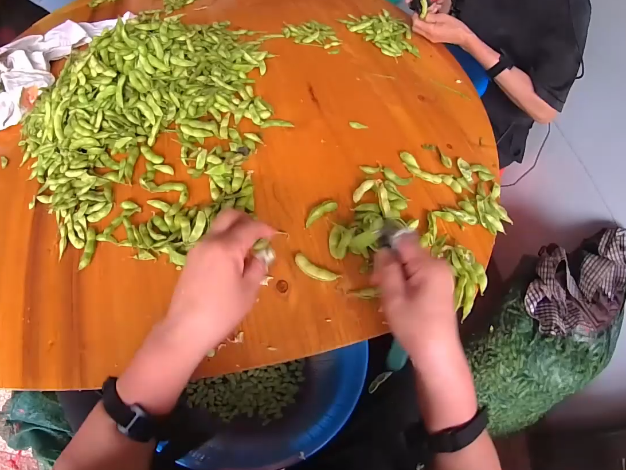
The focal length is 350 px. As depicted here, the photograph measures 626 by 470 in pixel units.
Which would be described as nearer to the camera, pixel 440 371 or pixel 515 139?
pixel 440 371

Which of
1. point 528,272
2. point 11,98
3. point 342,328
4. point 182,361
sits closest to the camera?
point 182,361

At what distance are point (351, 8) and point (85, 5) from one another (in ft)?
2.560

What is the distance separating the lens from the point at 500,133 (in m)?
0.794

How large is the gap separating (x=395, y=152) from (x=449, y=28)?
0.377 metres

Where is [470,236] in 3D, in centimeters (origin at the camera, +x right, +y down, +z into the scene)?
(21.4, 0.5, 44.6)

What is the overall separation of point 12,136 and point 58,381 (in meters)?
0.501

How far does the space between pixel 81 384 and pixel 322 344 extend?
11.05 inches

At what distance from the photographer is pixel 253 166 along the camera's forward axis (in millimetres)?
466

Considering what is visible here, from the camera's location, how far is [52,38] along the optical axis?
21.68 inches

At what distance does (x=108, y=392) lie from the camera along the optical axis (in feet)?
0.847

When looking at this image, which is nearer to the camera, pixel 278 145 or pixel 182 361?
pixel 182 361

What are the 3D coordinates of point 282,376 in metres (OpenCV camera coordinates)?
(-0.053, 0.270, 0.633)

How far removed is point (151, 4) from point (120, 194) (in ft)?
2.036

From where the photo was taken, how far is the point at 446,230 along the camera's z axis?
445 mm

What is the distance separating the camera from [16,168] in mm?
431

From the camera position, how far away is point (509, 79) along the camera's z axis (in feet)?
2.047

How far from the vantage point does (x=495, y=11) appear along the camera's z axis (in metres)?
0.625

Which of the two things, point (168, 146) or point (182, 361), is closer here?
point (182, 361)

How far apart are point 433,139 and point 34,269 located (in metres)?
0.619

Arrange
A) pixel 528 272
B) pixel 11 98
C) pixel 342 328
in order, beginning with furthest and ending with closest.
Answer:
pixel 528 272, pixel 11 98, pixel 342 328

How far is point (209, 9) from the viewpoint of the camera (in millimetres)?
682

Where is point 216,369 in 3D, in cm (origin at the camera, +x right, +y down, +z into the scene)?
(-9.8, 14.4, 34.4)
